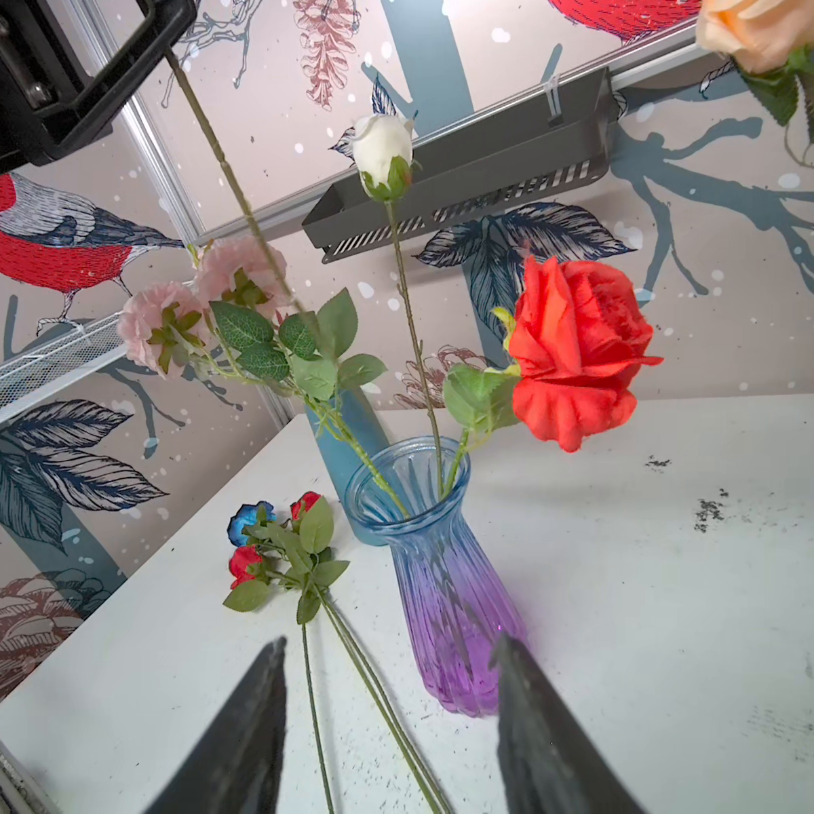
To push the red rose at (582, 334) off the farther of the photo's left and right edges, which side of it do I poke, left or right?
Right
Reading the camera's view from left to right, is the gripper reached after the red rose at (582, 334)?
No
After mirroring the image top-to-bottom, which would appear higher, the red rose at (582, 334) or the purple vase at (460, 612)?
The purple vase
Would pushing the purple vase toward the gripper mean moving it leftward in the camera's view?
Yes
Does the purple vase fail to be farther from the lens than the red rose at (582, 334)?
No
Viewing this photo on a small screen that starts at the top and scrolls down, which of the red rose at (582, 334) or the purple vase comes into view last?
The purple vase
